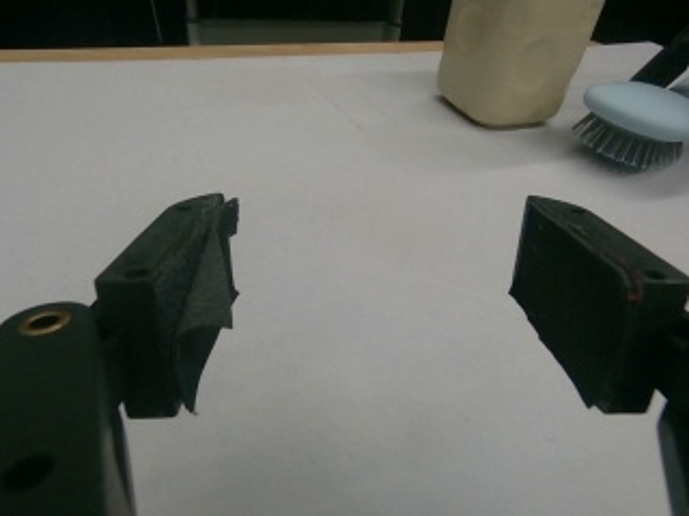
From where the picture was taken, the point at [91, 353] is about 2.5 inches away.
Measured point to point, the point at [591, 441] and the cup located at [513, 54] are 9.9 inches apart.
Measured from the camera, the cup located at [513, 54] is 12.1 inches away.
The distance from the camera to the point at [141, 349] is 3.0 inches.
